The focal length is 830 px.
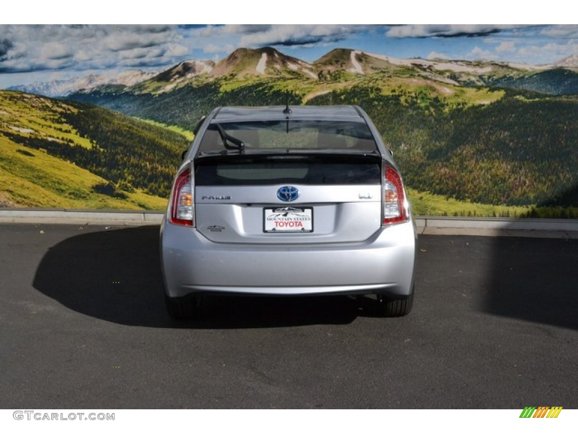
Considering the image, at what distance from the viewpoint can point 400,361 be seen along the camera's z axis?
5.39 meters

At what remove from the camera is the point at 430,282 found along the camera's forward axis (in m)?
7.69

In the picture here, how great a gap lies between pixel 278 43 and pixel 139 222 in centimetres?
310

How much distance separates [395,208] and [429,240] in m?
4.22

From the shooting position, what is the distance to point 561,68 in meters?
10.9

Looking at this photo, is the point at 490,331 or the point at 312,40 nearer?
the point at 490,331

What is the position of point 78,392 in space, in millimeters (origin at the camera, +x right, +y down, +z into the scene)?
(-1220, 1023, 4801)

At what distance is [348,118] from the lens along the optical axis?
6762mm

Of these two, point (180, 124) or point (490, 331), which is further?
point (180, 124)

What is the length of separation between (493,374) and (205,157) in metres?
2.42

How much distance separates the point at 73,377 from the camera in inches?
199

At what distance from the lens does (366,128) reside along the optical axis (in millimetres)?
6570

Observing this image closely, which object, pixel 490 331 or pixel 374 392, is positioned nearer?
pixel 374 392

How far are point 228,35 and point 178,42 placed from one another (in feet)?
2.39

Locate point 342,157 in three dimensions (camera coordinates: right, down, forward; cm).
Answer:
(37, -41, 577)

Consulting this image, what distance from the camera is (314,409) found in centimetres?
457

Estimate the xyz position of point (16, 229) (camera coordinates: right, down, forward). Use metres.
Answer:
(-3.51, 0.17, 10.67)

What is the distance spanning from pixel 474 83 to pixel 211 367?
717 centimetres

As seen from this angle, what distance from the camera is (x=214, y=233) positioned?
18.7 feet

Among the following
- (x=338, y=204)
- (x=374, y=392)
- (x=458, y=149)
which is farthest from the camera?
(x=458, y=149)

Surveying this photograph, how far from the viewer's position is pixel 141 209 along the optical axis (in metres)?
11.5

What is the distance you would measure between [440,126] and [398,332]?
18.6 ft

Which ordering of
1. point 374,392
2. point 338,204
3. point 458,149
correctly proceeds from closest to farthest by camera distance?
1. point 374,392
2. point 338,204
3. point 458,149
